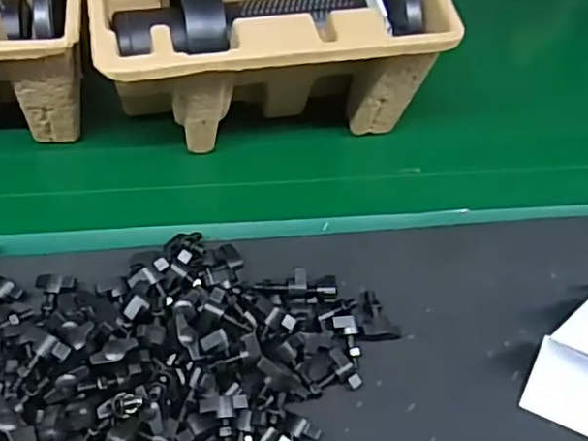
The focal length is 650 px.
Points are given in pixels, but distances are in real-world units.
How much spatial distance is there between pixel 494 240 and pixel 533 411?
4.31 inches

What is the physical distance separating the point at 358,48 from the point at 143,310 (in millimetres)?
199

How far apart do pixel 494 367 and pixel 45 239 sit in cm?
29.1

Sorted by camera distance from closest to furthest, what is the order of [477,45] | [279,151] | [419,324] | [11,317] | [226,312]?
1. [11,317]
2. [226,312]
3. [419,324]
4. [279,151]
5. [477,45]

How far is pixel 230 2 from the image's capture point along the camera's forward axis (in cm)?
43.9

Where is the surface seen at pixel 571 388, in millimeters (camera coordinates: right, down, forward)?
(161, 99, 404)

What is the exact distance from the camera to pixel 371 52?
0.395 metres

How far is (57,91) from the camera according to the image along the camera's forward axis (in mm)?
400

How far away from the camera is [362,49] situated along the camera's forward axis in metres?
0.393

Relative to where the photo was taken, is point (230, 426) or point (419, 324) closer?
point (230, 426)

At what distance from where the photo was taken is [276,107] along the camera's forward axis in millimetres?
481

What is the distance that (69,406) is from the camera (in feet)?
1.028

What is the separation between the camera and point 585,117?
81.3 centimetres

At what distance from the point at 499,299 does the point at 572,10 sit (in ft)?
1.599

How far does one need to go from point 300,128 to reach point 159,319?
227 mm

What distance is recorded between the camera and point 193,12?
0.395 meters

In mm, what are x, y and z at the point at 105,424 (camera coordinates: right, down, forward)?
(-97, 104, 321)

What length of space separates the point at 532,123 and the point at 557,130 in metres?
0.032

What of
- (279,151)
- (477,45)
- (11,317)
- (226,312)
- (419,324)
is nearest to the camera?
(11,317)

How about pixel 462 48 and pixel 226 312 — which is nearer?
pixel 226 312

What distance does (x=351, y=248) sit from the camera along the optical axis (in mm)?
437

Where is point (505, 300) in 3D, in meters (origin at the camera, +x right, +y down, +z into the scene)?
(0.133, 0.051, 0.433)

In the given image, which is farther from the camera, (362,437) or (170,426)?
(362,437)
